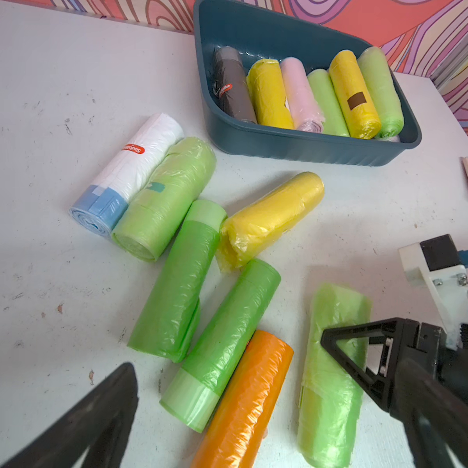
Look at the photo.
Query: If a point cloud filter discards everything beyond a cutoff distance, which of the labelled yellow roll located at (266, 85) or the pale green roll located at (146, 228) could survive while the other is cut?
Result: the pale green roll
Query: If a lamp at the camera lit two equally pale objects, which would get more light, the pale green roll located at (146, 228) or the pink roll located at (307, 114)?
Result: the pale green roll
Query: After turning the printed photo 180 degrees, which side of the pale green roll located at (146, 228) is the labelled yellow roll located at (266, 85) on, left or right?
Result: left
Query: Counting pixel columns from the left edge, does the pale green roll located at (146, 228) sit in a lower-numbered column than the labelled yellow roll located at (266, 85)?
Result: yes
Query: Which way does the pink roll located at (307, 114) travel if it's shoved inward, toward the photo's middle, right or left?
Result: left
